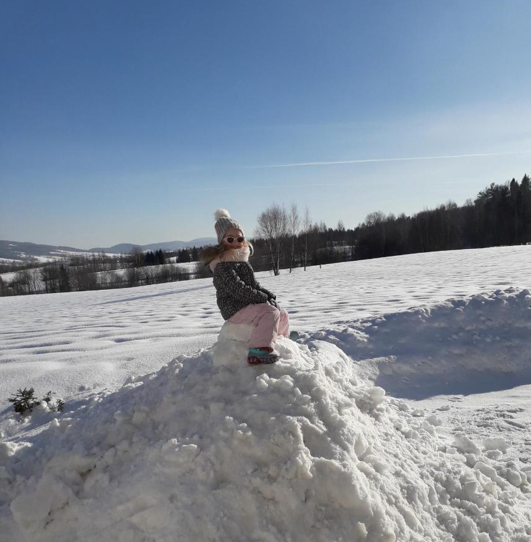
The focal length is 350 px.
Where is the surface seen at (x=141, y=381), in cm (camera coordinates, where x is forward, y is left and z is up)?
(355, 125, -112)

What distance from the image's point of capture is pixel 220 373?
274 centimetres

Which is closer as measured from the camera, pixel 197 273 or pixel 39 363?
pixel 39 363

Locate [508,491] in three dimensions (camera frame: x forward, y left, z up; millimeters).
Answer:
(2590, -1786, -1622)

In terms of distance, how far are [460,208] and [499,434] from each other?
6237 centimetres

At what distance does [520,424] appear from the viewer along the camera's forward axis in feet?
11.9

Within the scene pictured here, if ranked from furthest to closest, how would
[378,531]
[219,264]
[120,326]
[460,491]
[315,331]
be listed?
[120,326] > [315,331] > [219,264] > [460,491] > [378,531]

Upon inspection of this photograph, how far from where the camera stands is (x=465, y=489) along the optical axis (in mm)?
2442

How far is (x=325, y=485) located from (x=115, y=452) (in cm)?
135

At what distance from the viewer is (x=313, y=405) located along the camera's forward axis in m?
2.38

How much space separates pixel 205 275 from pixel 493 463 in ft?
124

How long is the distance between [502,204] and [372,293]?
4649 cm

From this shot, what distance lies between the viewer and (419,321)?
19.3 feet

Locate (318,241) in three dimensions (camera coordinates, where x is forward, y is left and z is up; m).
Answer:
(48.55, -7.26, 4.06)

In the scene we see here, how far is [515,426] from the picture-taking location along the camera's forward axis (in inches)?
142

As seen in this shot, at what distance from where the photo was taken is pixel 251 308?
3014 millimetres

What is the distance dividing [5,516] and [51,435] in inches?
27.0

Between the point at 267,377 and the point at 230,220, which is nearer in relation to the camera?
the point at 267,377

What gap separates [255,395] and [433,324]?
4.41 meters

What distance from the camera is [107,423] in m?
2.56

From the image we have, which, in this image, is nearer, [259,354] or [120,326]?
[259,354]

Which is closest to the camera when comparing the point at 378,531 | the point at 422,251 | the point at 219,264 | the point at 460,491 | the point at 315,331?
the point at 378,531

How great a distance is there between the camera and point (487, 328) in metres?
5.71
